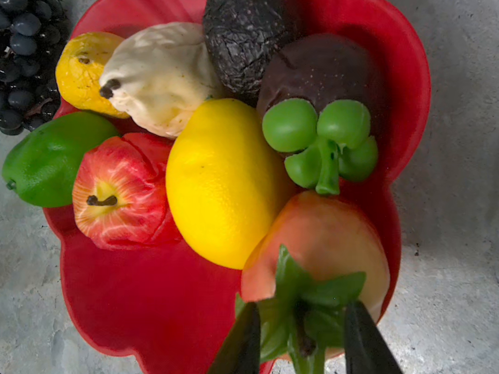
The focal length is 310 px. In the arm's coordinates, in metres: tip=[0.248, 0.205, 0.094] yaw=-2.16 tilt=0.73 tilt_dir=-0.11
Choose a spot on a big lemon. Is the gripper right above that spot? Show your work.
Big lemon: at (224, 184)
Where the gripper would land: (298, 319)
Offset right in the picture: about -0.052 m
Offset up in the picture: about 0.040 m
Picture right, in the arm's axes = (cos(yaw), sin(yaw)) = (cos(-2.16), sin(-2.16)) = (-0.556, -0.831)
Picture up, in the arm's axes = (-sin(yaw), cos(yaw)) = (0.831, -0.556)
Move = offset right * picture right + offset up * picture up = -0.052 * (-0.556, -0.831) + 0.040 * (0.831, -0.556) = (0.062, 0.021) m
New position = tip + move = (0.248, 0.205) + (0.062, 0.021) = (0.310, 0.226) m
Distance to move = sqrt(0.062^2 + 0.021^2) = 0.065 m
Lined up (within 0.02 m)? 0.065 >= 0.02, so no
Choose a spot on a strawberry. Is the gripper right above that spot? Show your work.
Strawberry: at (320, 236)
Where the gripper would land: (298, 319)
Offset right in the picture: about 0.004 m
Offset up in the picture: about 0.022 m
Picture right, in the arm's axes = (cos(yaw), sin(yaw)) = (cos(-2.16), sin(-2.16)) = (-0.556, -0.831)
Picture up, in the arm's axes = (-sin(yaw), cos(yaw)) = (0.831, -0.556)
Move = offset right * picture right + offset up * picture up = 0.004 * (-0.556, -0.831) + 0.022 * (0.831, -0.556) = (0.016, -0.016) m
New position = tip + move = (0.248, 0.205) + (0.016, -0.016) = (0.264, 0.189) m
Distance to move = sqrt(0.016^2 + (-0.016)^2) = 0.023 m
Lined up (within 0.02 m)? 0.023 >= 0.02, so no
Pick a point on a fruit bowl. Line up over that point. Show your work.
Fruit bowl: at (141, 300)
Where the gripper would land: (298, 319)
Offset right in the picture: about -0.131 m
Offset up in the picture: about -0.026 m (as if seen from straight overhead; perspective puts the point's pixel above the landing spot)
Picture right, in the arm's axes = (cos(yaw), sin(yaw)) = (cos(-2.16), sin(-2.16)) = (-0.556, -0.831)
Picture up, in the arm's axes = (-sin(yaw), cos(yaw)) = (0.831, -0.556)
Move = offset right * picture right + offset up * picture up = -0.131 * (-0.556, -0.831) + (-0.026) * (0.831, -0.556) = (0.051, 0.123) m
New position = tip + move = (0.248, 0.205) + (0.051, 0.123) = (0.299, 0.328) m
Distance to move = sqrt(0.051^2 + 0.123^2) = 0.133 m
Already lined up (within 0.02 m)? 0.133 >= 0.02, so no
